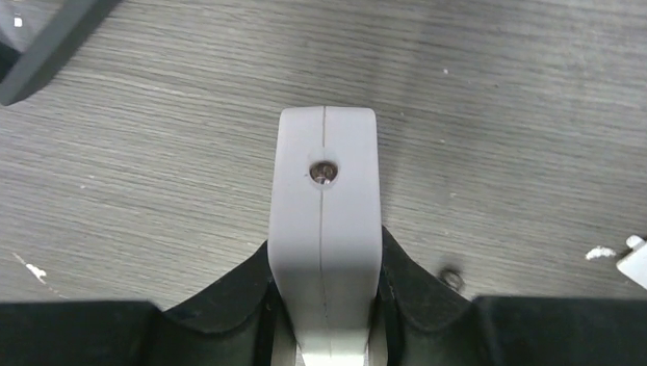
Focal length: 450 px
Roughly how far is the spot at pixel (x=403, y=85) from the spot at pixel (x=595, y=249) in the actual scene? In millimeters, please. approximately 101 mm
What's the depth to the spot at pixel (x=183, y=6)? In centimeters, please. approximately 15.5 cm
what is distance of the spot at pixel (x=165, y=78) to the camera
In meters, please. approximately 0.171 m
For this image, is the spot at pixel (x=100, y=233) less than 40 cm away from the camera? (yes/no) yes
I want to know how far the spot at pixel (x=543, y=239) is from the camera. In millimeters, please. approximately 175 mm
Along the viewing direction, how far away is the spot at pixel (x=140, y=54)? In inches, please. approximately 6.6 in
